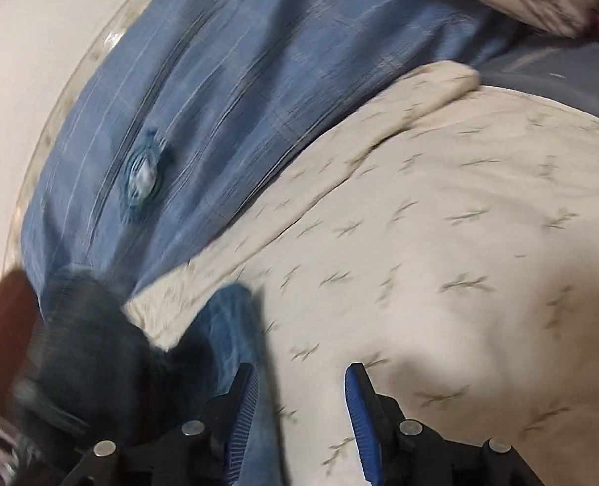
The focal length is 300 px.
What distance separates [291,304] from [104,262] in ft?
1.427

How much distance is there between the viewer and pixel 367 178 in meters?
0.260

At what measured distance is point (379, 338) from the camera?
16.5 centimetres

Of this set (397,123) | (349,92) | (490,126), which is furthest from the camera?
(349,92)

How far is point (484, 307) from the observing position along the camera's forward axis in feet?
0.414

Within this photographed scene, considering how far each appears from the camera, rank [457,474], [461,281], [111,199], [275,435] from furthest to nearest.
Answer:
[111,199] > [275,435] > [461,281] > [457,474]

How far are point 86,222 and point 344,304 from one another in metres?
0.580

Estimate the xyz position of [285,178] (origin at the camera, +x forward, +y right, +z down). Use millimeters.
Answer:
(397, -18, -86)

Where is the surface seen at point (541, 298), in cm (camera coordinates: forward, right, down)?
(10.8, 11.5, 2.1)

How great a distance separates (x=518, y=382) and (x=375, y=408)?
0.245 ft

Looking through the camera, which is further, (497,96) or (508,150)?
(497,96)

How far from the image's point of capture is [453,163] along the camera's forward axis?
198 mm

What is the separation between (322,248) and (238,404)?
0.182 meters

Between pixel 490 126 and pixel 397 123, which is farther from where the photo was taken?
pixel 397 123

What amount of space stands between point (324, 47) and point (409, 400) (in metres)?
0.409

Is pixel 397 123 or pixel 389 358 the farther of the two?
pixel 397 123

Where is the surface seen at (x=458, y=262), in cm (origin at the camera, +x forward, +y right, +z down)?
(15.0, 8.6, 0.8)

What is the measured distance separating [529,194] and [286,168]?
313mm

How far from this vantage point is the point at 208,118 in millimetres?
423

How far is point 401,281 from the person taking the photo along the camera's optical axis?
6.87 inches

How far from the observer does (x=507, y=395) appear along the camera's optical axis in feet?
0.316

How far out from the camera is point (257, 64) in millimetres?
376

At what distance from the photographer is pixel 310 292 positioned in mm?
236
